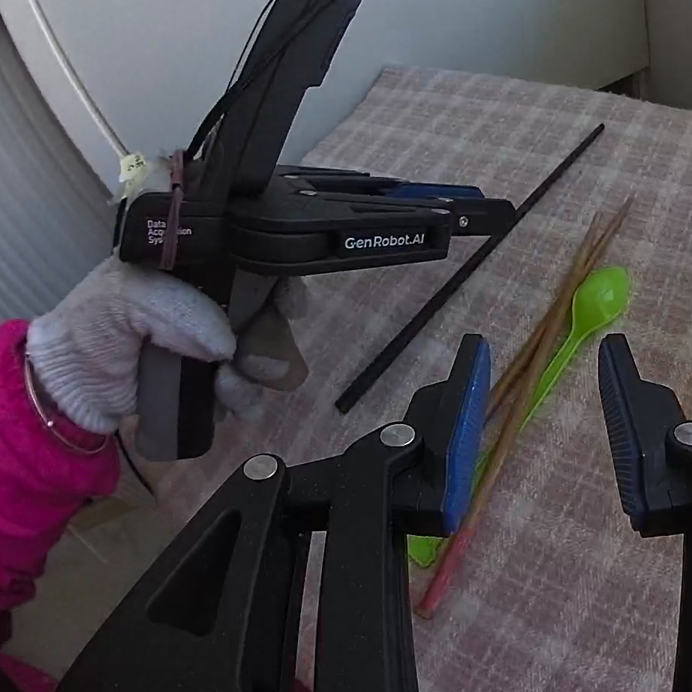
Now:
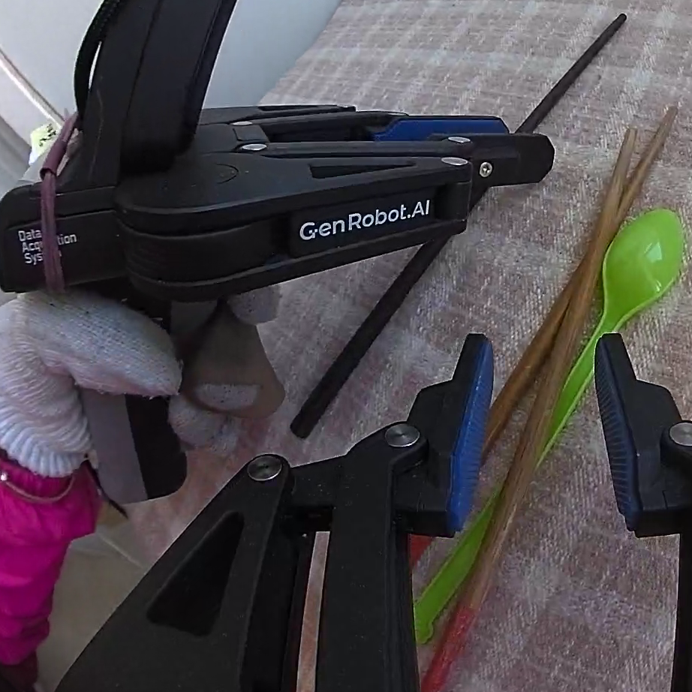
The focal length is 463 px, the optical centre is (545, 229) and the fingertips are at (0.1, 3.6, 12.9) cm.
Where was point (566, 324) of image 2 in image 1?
[545, 337]
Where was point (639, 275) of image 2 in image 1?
[597, 308]
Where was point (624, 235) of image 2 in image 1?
[589, 282]
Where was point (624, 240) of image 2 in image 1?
[588, 285]
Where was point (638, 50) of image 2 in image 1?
[610, 153]
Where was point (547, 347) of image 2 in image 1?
[532, 352]
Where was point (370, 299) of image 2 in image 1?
[404, 318]
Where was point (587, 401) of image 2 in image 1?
[559, 387]
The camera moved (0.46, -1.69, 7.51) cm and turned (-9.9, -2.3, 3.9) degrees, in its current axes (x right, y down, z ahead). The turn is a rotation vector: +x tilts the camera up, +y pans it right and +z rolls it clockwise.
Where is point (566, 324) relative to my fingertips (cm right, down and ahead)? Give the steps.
Same point in image 1: (545, 337)
Lens distortion: small
With the camera's turn undone = (545, 337) rotated by (9.9, 2.3, -3.9) degrees = (568, 254)
Shift in y = 254 − 324 = -70 px
Pixels from centre = 254 − 229 = 25 px
Depth = (focal length × move down − pixels from centre × move ahead) / shift = (463 × (-1.69) − 25 × 7.51) / (-70) = (-782.47 − 187.75) / (-70) = -970.22 / (-70) = 13.9 cm
Right of the camera = (x − centre x) × depth / focal length = (566 − 545) × 13.9 / 463 = 0.6 cm
Down from the camera = (y − centre y) × depth / focal length = (324 − 229) × 13.9 / 463 = 2.9 cm
Offset = (right, down, depth) − fingertips = (0.6, 2.9, 13.9) − (0.1, 3.6, 12.9) = (0.5, -0.7, 1.0) cm
Would closing now pinch that exact spot? maybe
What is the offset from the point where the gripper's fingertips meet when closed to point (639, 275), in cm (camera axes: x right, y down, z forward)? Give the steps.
Same point in image 1: (597, 308)
Lens distortion: small
With the camera's turn undone = (597, 308) rotated by (9.9, 2.3, -3.9) degrees = (618, 223)
Shift in y = 223 − 275 = -52 px
Pixels from centre = 223 − 229 = -6 px
Depth = (focal length × move down − pixels from centre × move ahead) / shift = (463 × (-1.69) − (-6) × 7.51) / (-52) = (-782.47 − (-45.06)) / (-52) = -737.41 / (-52) = 14.2 cm
Right of the camera = (x − centre x) × depth / focal length = (639 − 545) × 14.2 / 463 = 2.9 cm
Down from the camera = (y − centre y) × depth / focal length = (275 − 229) × 14.2 / 463 = 1.4 cm
Offset = (right, down, depth) − fingertips = (2.9, 1.4, 14.2) − (0.1, 3.6, 12.9) = (2.8, -2.2, 1.3) cm
Would closing now pinch that exact spot? no
